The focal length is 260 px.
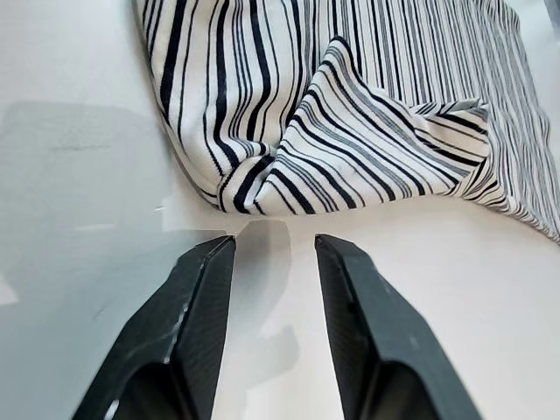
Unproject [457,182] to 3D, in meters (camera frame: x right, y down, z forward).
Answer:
(0.103, -0.024, 0.154)

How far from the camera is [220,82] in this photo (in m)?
0.106

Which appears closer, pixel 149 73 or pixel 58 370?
pixel 58 370

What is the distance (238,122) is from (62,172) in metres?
0.062

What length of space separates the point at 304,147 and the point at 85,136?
0.081 metres

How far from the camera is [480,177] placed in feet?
0.600

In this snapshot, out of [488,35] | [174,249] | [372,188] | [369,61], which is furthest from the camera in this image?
[488,35]

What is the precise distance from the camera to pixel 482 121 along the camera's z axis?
0.154 m

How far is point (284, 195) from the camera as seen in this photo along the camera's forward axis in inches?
4.10

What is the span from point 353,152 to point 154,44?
93mm

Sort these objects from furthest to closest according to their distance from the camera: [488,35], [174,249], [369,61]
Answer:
[488,35], [369,61], [174,249]

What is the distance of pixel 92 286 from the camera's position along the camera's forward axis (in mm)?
82

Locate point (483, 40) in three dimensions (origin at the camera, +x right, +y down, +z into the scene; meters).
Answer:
(0.220, -0.199, 0.283)

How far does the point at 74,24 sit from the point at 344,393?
14.5cm

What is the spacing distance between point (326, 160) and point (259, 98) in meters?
0.039

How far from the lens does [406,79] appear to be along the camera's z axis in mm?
183

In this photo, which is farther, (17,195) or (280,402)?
(280,402)

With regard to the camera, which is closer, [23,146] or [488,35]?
[23,146]

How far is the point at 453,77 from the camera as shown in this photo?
223 mm

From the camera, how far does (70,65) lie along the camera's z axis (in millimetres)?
88

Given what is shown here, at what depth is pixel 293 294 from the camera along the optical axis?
0.383 feet

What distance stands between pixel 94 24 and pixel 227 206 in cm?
7.9

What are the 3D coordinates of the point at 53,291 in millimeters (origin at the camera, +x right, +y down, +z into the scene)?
(-65, 19, 77)
